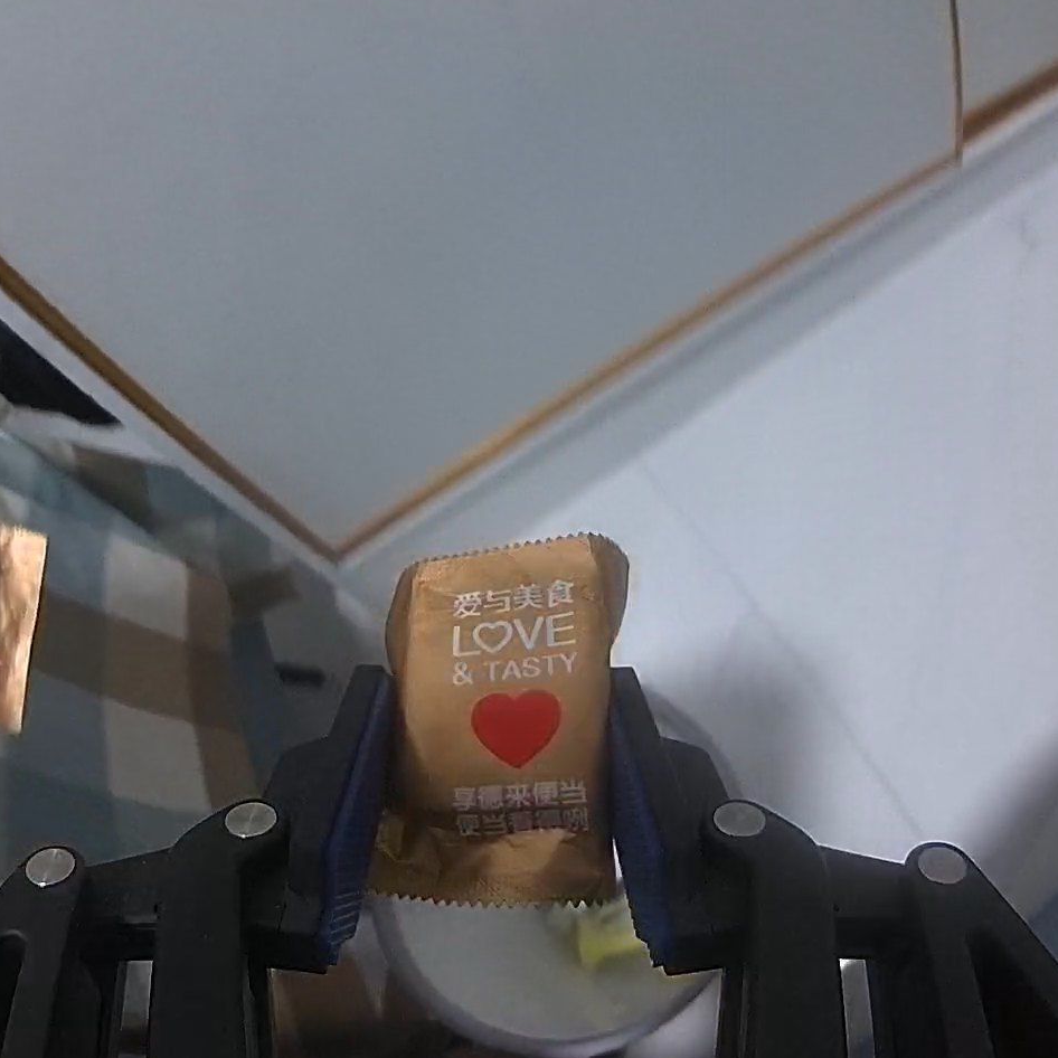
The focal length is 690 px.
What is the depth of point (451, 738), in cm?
11.1
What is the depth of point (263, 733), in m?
0.461
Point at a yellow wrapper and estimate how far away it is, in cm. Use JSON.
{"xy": [494, 638], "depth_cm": 12.0}
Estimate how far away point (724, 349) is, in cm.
62.0
